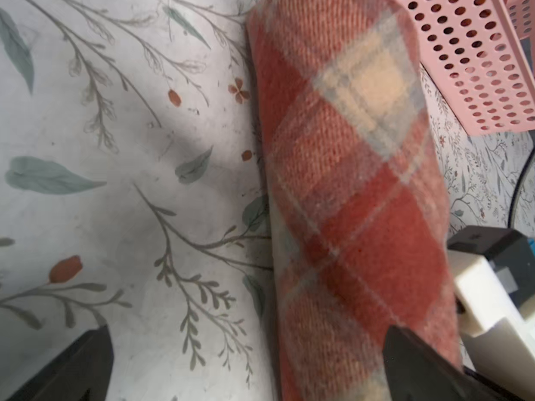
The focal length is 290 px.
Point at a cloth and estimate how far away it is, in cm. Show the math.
Pixel: (354, 178)
Edge pixels: (271, 217), (448, 200)
Apparent size = √((448 − 271)² + (217 − 200)²) = 178 px
Physical size ≈ 7.7 cm
Distance from the camera = focal length × physical size ÷ apparent size = 290 × 7.7 ÷ 178 = 12.5 cm
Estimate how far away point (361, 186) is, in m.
0.12
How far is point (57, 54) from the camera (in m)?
0.12
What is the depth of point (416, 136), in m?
0.12
